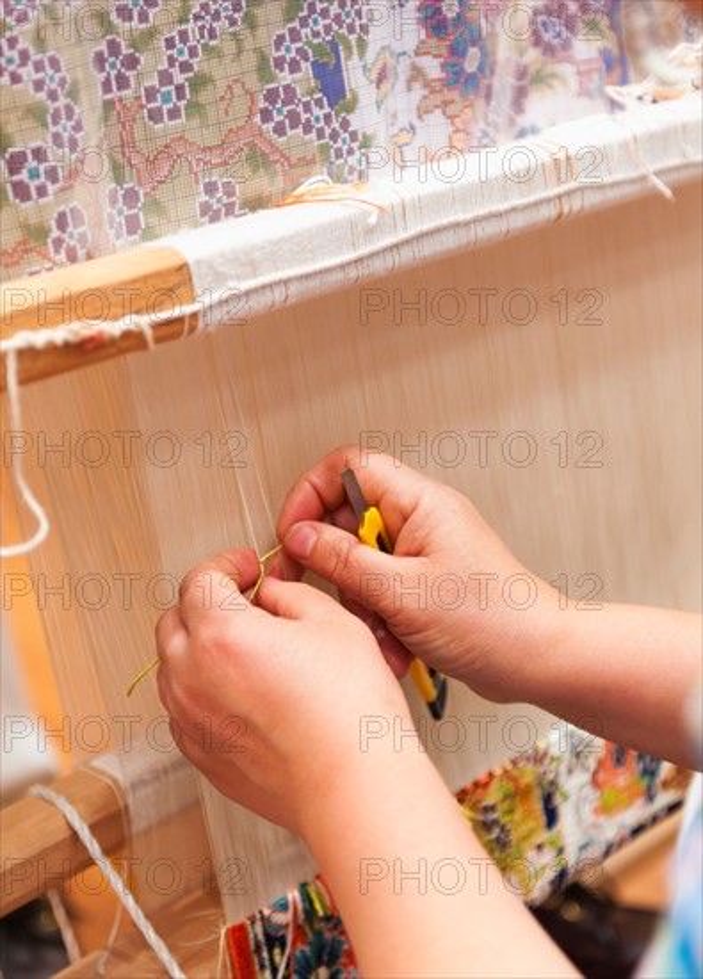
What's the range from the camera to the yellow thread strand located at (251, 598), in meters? 0.892
